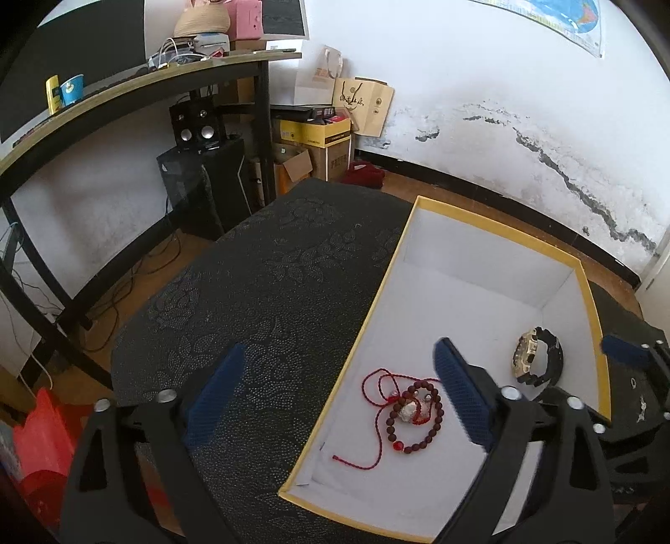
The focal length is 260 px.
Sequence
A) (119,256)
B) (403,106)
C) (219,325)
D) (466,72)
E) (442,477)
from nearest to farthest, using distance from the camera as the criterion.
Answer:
(442,477)
(219,325)
(119,256)
(466,72)
(403,106)

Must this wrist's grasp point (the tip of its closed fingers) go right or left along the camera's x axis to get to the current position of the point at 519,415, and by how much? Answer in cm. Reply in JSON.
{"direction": "right", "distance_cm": 5.7}

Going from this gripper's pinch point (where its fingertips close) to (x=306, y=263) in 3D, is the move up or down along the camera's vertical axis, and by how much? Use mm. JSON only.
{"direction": "up", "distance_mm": 45}

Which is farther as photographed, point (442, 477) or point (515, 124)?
point (515, 124)

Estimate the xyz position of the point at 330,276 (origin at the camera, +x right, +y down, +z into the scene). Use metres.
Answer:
(-0.007, 0.007, 0.337)

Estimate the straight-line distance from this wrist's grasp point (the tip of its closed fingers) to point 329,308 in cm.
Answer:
17.2

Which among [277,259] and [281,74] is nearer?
[277,259]

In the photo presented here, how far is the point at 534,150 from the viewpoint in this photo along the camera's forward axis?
1007 millimetres

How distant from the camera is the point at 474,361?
0.814 feet

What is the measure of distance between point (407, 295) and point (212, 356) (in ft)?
0.797

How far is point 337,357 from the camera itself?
10.16 inches

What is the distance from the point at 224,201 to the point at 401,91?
45.93 inches

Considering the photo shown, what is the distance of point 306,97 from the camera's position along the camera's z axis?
1.024 m

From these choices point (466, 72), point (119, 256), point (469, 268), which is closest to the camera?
point (469, 268)

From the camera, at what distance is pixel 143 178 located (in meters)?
0.838

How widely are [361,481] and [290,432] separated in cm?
8.0

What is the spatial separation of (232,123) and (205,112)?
41.3cm

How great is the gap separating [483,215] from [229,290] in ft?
4.747

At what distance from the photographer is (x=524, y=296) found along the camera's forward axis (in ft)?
0.960

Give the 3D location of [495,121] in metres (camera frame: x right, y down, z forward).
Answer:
(0.888, -0.828, 1.045)

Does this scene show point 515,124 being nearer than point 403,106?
Yes

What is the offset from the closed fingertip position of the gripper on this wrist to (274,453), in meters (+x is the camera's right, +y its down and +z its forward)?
(-0.055, 0.130, 0.053)

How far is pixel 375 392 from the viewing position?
0.228 metres

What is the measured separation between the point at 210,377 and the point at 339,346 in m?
0.199

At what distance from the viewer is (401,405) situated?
0.213 metres

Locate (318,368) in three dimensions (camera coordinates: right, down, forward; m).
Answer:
(-0.017, 0.100, 0.248)

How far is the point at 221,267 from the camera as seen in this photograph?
343 millimetres
